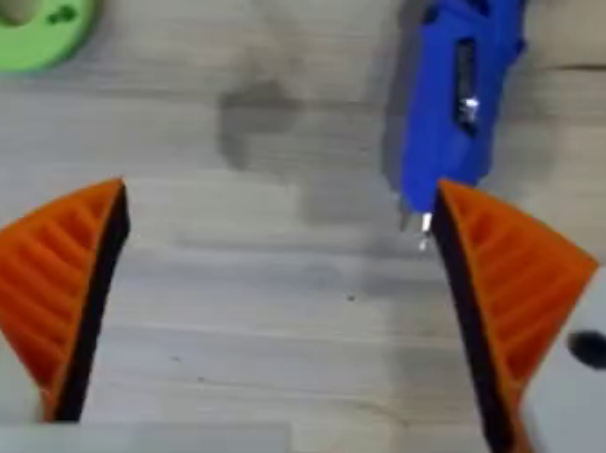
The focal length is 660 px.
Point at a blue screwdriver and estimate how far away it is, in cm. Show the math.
Pixel: (472, 28)
Edge pixels: (422, 23), (522, 42)
Size in pixels = sqrt((522 - 422)^2 + (42 - 23)^2) = 102 px
Real size ≈ 5.4 cm
Distance = focal length * real size / size in pixels = 660 * 5.4 / 102 = 34.9 cm
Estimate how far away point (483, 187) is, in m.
0.407
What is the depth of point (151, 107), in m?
0.406
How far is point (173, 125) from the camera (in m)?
0.408
